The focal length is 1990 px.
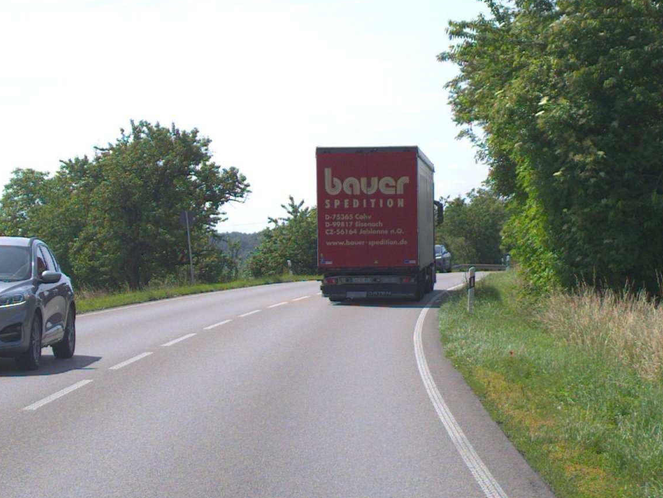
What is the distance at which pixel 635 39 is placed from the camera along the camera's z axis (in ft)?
116

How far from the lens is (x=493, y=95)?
1550 inches

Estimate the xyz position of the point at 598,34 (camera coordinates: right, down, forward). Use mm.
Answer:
(4780, -3823, 35839)

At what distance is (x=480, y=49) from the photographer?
38979 mm

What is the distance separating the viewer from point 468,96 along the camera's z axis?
43676mm

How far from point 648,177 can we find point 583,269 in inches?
79.2

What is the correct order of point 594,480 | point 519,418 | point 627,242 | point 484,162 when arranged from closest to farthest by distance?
point 594,480
point 519,418
point 627,242
point 484,162

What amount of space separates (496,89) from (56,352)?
19.4 metres

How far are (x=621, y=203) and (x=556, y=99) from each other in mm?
2330

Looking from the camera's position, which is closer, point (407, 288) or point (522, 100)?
point (522, 100)

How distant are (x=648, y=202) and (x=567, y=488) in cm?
2160

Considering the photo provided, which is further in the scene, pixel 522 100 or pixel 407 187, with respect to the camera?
pixel 407 187

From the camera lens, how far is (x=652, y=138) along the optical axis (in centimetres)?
3508

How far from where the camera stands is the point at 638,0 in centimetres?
3549

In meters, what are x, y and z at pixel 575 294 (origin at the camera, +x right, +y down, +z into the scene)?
(4.04, 0.75, 33.06)

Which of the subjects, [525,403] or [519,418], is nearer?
[519,418]

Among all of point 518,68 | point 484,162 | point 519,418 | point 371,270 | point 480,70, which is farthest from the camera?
point 371,270

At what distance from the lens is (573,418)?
17571 millimetres

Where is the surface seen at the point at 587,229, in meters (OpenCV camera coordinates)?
(4.46, -0.33, 34.74)

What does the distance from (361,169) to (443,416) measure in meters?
31.7

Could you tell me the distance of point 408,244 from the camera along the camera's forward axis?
49.0 metres

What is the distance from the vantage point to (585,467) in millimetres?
13702

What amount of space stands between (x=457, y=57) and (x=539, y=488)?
3082 cm
